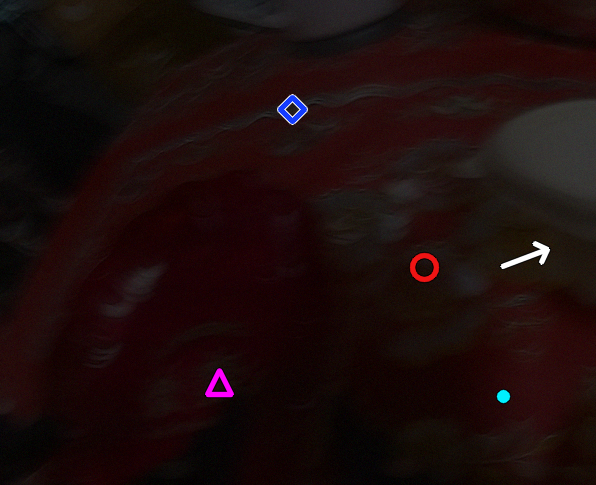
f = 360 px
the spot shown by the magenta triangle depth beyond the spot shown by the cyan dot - 0.06 m
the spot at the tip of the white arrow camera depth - 0.13 m
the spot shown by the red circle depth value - 0.15 m
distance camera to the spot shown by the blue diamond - 0.29 m
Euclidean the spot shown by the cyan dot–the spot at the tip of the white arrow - 0.07 m
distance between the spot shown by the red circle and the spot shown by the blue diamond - 0.19 m
